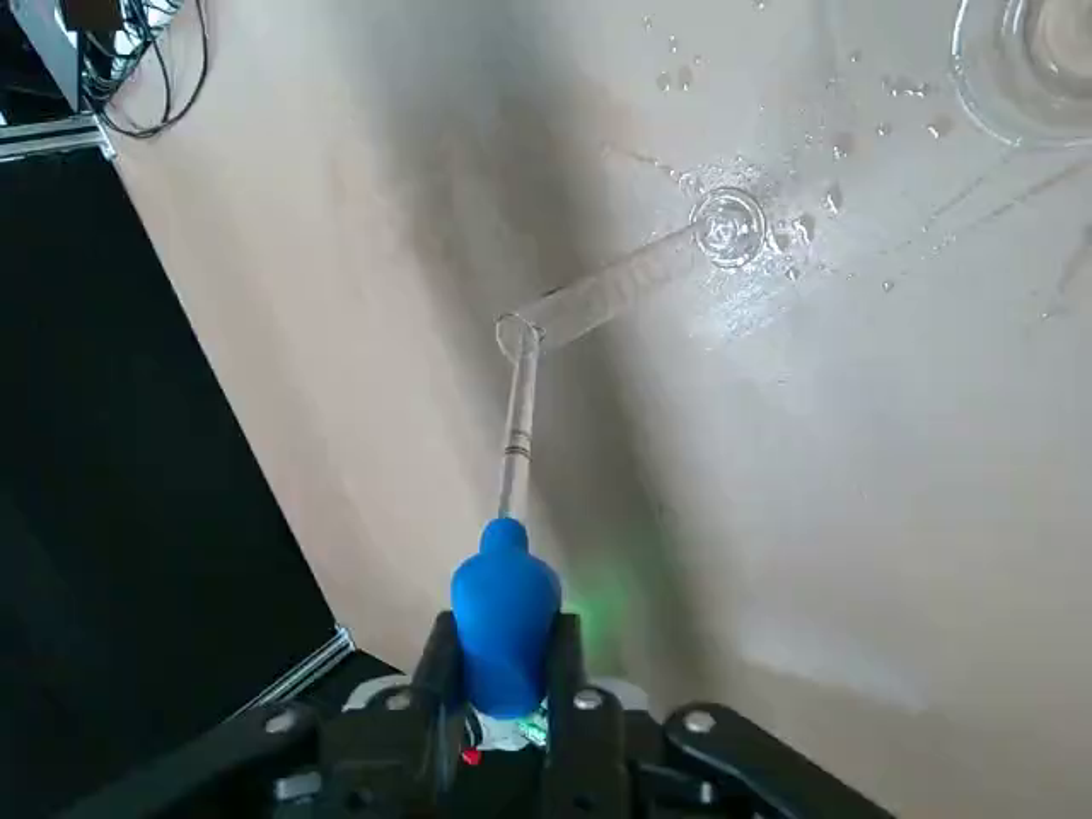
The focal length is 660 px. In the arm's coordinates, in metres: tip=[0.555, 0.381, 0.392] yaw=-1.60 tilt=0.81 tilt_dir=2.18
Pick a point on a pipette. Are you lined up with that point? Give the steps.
Pipette: at (507, 580)
Spot straight below the gripper: (941, 238)
Offset right in the picture ~ 0.002 m
Offset up in the picture ~ 0.024 m (as if seen from straight overhead; perspective puts the point's pixel below the landing spot)
Picture right, in the arm's axes = (cos(yaw), sin(yaw)) = (cos(-1.60), sin(-1.60)) = (-0.029, -1.000)
Picture up, in the arm's axes = (-sin(yaw), cos(yaw)) = (1.000, -0.029)
Move = offset right * picture right + offset up * picture up = 0.002 * (-0.029, -1.000) + 0.024 * (1.000, -0.029) = (0.024, -0.003) m
New position = tip + move = (0.555, 0.381) + (0.024, -0.003) = (0.579, 0.378) m
Length of the move = sqrt(0.024**2 + (-0.003)**2) = 0.024 m
Lined up (within 0.02 m)? 0.024 >= 0.02, so no
